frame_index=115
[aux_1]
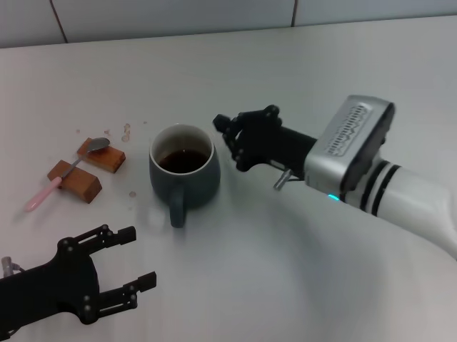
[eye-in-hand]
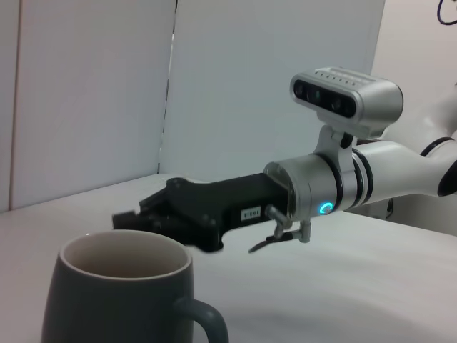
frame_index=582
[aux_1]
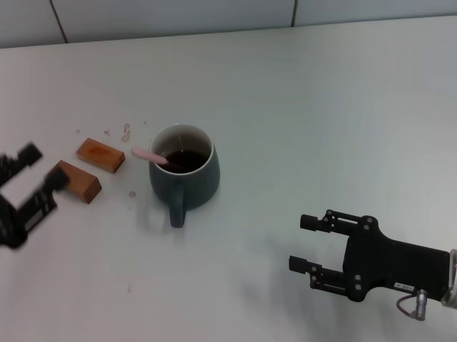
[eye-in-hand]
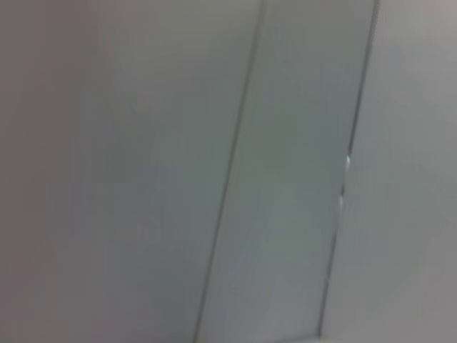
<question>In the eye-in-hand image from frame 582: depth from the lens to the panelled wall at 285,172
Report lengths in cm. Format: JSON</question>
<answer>{"answer_cm": 81.8}</answer>
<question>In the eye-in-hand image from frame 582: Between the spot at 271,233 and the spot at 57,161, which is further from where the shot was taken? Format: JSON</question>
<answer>{"answer": "spot at 271,233"}</answer>
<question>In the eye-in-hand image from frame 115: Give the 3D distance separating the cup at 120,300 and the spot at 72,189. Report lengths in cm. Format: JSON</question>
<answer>{"answer_cm": 49.3}</answer>
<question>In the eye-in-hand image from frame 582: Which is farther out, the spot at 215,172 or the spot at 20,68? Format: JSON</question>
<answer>{"answer": "spot at 215,172"}</answer>
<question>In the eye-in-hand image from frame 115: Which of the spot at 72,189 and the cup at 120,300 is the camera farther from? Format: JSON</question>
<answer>{"answer": "spot at 72,189"}</answer>
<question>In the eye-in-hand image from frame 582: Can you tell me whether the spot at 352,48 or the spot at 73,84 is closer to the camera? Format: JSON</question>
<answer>{"answer": "spot at 73,84"}</answer>
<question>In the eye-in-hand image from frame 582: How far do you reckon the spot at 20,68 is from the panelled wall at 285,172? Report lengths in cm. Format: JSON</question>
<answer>{"answer_cm": 51.2}</answer>
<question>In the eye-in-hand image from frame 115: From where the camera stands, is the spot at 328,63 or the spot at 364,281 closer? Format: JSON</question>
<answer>{"answer": "spot at 364,281"}</answer>
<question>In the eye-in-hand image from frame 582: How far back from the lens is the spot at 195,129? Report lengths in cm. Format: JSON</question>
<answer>{"answer_cm": 61.0}</answer>
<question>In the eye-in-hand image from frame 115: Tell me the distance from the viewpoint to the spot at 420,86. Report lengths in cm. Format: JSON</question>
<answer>{"answer_cm": 219.8}</answer>
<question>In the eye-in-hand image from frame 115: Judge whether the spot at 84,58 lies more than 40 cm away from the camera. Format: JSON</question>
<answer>{"answer": true}</answer>
